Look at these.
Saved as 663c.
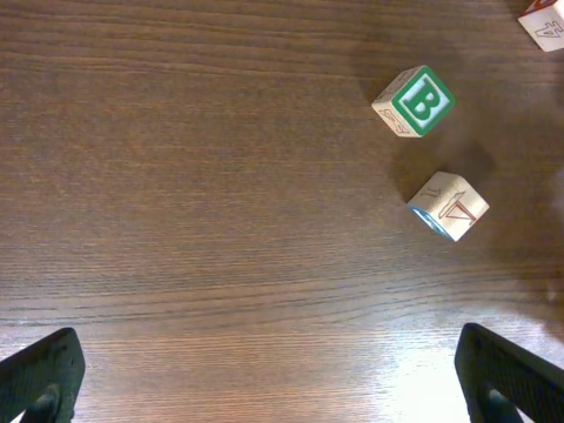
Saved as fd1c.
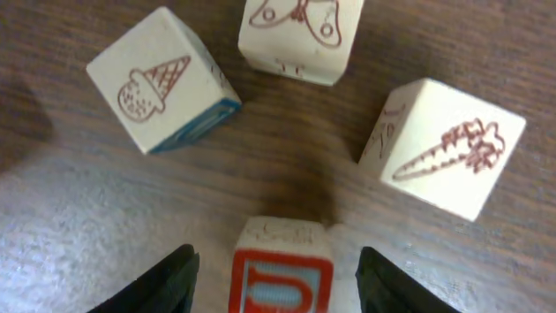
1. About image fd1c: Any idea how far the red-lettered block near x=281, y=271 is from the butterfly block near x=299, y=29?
They're about 0.070m apart.
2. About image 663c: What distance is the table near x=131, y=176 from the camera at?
0.240m.
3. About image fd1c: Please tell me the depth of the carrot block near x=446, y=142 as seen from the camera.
About 0.079m.
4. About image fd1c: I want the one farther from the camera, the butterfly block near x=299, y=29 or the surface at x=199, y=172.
That would be the surface at x=199, y=172.
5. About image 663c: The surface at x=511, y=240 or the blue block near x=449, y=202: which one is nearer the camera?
Looks like the blue block near x=449, y=202.
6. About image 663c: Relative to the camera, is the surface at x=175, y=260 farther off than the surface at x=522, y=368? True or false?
True
